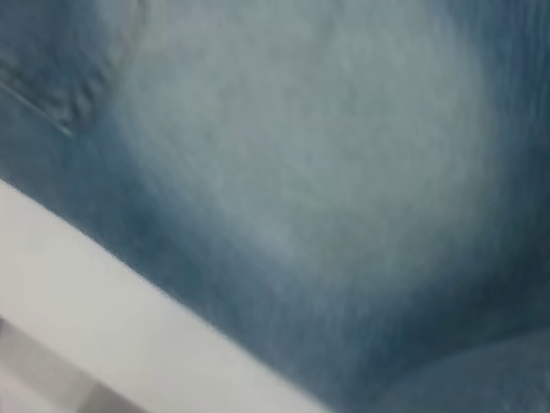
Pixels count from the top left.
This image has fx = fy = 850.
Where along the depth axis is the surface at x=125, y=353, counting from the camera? 0.318m.
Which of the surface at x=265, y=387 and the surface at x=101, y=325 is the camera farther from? The surface at x=101, y=325.
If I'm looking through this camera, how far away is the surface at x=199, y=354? 0.291m.
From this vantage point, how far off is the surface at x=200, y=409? 0.297m.
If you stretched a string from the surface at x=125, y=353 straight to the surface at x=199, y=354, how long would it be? 0.041m.
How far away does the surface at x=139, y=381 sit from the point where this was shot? 0.316m.
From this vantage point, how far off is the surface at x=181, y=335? 0.295m.
